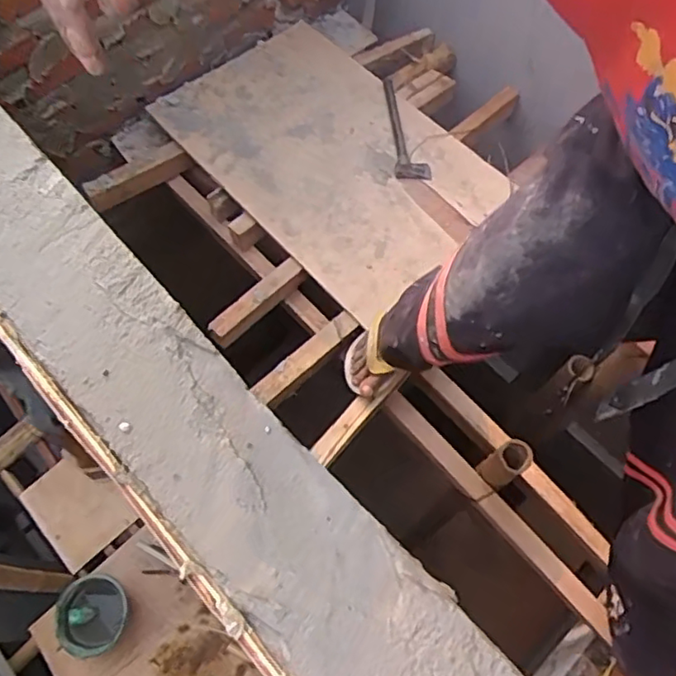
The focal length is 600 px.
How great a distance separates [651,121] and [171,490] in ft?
1.114

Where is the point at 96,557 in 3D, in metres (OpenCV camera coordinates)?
(-0.991, 0.899, 2.428)

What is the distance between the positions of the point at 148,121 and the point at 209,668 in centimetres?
204.2

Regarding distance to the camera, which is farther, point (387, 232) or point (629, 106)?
point (387, 232)

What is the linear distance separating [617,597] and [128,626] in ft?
6.700

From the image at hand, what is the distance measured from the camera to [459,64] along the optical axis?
58.10 inches

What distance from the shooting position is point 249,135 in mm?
1319

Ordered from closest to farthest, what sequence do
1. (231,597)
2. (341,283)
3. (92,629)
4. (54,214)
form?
(231,597) → (54,214) → (341,283) → (92,629)

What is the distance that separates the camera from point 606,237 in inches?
20.67

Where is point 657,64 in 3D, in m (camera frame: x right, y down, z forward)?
(0.152, -0.131, 0.293)

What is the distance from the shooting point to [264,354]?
1166 mm

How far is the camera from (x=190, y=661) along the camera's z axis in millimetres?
2327

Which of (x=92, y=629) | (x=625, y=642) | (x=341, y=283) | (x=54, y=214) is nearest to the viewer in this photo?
(x=54, y=214)

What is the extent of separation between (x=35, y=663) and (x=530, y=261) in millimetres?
2673

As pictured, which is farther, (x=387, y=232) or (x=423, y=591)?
(x=387, y=232)

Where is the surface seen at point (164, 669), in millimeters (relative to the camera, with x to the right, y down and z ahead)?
(-671, 1278, 2296)

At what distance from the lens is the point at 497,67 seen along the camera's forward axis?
1423 millimetres

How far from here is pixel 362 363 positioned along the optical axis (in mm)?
1064

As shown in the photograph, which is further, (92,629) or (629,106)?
(92,629)

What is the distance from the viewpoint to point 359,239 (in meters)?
1.205

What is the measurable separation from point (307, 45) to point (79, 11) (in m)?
1.368

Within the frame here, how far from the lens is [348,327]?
3.673 ft

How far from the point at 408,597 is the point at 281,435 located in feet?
0.395
